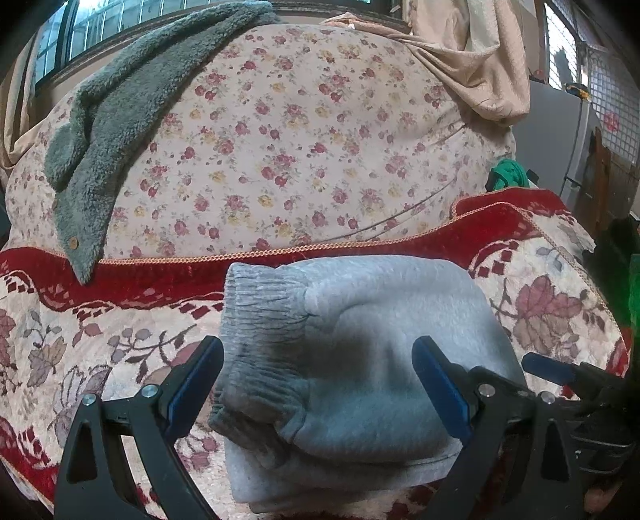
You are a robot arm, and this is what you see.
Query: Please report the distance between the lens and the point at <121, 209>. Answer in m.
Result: Around 0.371 m
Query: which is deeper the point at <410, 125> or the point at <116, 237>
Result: The point at <410, 125>
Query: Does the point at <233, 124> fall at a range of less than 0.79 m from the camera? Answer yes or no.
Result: Yes
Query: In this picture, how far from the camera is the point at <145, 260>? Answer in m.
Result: Around 0.389 m
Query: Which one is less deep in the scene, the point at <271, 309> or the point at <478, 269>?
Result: The point at <271, 309>
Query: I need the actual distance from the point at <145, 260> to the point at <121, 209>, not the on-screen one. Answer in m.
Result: Around 0.126 m
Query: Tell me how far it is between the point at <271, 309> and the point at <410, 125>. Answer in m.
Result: Around 0.539 m
